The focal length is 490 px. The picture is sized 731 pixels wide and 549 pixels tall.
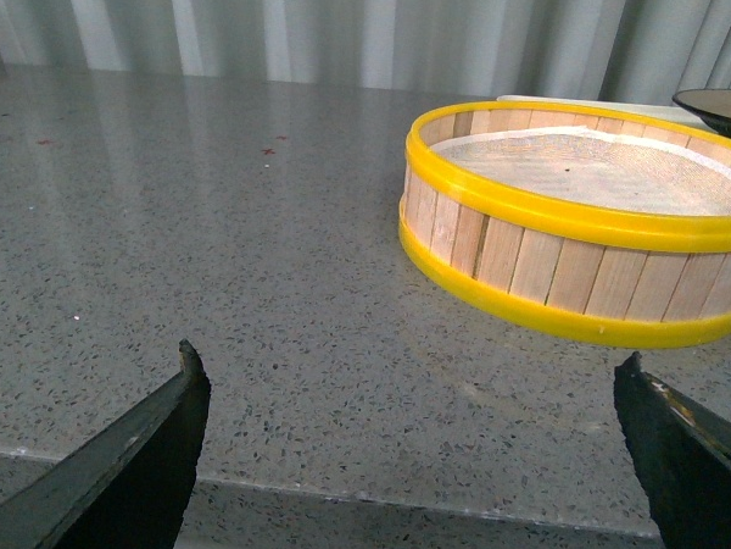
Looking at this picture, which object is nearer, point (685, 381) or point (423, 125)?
point (685, 381)

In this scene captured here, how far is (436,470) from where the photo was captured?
17.0 cm

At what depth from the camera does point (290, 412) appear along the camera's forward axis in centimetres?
18.9

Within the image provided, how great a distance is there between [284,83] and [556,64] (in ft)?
1.371

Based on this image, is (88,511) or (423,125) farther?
(423,125)

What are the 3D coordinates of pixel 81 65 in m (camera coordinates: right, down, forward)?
(-0.479, -0.352, 0.811)

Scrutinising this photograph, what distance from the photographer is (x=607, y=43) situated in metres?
0.697

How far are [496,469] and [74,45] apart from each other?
92.1 cm

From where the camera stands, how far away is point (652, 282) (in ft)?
0.709

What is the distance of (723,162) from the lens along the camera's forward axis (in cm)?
32.3

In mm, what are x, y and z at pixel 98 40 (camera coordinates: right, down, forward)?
(-422, -368, 759)

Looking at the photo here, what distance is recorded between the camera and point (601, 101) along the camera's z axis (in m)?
0.755

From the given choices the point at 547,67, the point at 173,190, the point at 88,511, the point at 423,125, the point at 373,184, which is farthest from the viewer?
the point at 547,67

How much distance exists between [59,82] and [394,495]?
32.05 inches

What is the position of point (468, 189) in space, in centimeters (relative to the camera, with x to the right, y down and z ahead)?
(4.9, -4.0, 23.3)

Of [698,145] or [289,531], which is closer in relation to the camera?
[289,531]

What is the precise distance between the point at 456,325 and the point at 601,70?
0.655 meters

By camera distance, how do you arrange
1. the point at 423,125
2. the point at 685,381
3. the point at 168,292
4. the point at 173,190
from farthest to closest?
the point at 173,190 > the point at 423,125 > the point at 168,292 > the point at 685,381

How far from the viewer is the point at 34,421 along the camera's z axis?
179 mm

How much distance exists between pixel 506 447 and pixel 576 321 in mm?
81

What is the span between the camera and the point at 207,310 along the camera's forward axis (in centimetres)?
24.2

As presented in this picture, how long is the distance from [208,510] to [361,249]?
17.7cm

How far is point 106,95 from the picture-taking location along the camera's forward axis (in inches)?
25.79
